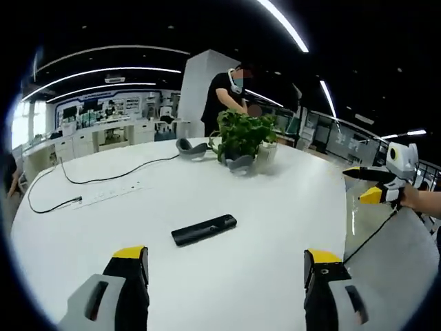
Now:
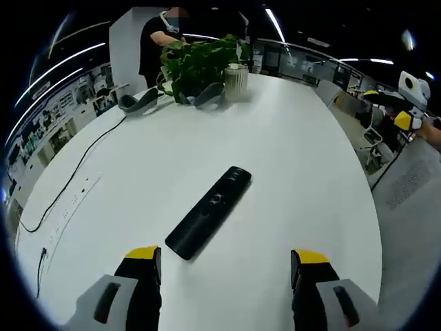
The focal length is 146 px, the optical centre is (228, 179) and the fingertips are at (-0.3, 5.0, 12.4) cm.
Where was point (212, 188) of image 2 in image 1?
[211, 220]
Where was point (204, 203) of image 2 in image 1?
[204, 224]
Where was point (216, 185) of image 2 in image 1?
[214, 220]
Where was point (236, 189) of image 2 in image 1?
[224, 226]
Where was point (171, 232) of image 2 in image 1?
[178, 229]
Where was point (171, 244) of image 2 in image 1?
[174, 235]
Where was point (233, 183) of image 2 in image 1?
[224, 222]
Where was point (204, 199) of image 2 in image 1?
[205, 223]
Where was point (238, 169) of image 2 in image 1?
[230, 217]
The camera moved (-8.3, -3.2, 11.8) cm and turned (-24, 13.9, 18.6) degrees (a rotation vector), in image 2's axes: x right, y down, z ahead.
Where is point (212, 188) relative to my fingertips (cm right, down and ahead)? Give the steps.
Same point in image 1: (211, 220)
Lens distortion: small
Without the rotation = (211, 220) rotated by (24, -13.9, -18.6) degrees = (179, 168)
Shift in x = 179 - 212 = -33 px
Pixels from centre = 179 - 228 = -49 px
Depth = (focal length * move right - pixels from centre * move ahead) / shift = (146 * (-8.3) - (-49) * 11.8) / (-33) = (-1211.8 - (-578.2)) / (-33) = -633.6 / (-33) = 19.2 cm
Right of the camera = (x - centre x) * depth / focal length = (212 - 228) * 19.2 / 146 = -2.1 cm
Down from the camera = (y - centre y) * depth / focal length = (188 - 179) * 19.2 / 146 = 1.2 cm
From the fingertips = (right, down, depth) - fingertips = (-2.1, 1.2, 19.2) - (-0.3, 5.0, 12.4) = (-1.8, -3.8, 6.8) cm
Would closing now pinch that exact spot? no
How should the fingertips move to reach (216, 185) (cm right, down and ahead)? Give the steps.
Same point in image 1: (214, 220)
Lens distortion: small
Without the rotation = (214, 220) rotated by (24, -13.9, -18.6) degrees = (182, 167)
Shift in x = 182 - 216 = -34 px
Pixels from centre = 182 - 228 = -46 px
Depth = (focal length * move right - pixels from centre * move ahead) / shift = (146 * (-8.3) - (-46) * 11.8) / (-34) = (-1211.8 - (-542.8)) / (-34) = -669 / (-34) = 19.7 cm
Right of the camera = (x - centre x) * depth / focal length = (216 - 228) * 19.7 / 146 = -1.6 cm
Down from the camera = (y - centre y) * depth / focal length = (185 - 179) * 19.7 / 146 = 0.8 cm
From the fingertips = (right, down, depth) - fingertips = (-1.6, 0.8, 19.7) - (-0.3, 5.0, 12.4) = (-1.3, -4.2, 7.3) cm
Would closing now pinch that exact spot? no
